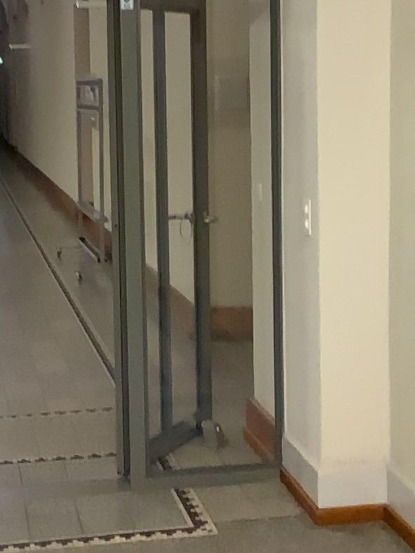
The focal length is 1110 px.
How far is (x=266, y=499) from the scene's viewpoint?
15.3 feet

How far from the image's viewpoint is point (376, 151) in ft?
14.1

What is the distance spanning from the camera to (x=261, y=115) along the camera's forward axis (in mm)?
4629

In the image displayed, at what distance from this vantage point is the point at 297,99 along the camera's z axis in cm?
424

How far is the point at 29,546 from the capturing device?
4192 millimetres

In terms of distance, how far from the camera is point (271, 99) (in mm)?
4521

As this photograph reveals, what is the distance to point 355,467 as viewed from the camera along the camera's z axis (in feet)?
14.6

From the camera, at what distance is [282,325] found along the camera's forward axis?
451cm
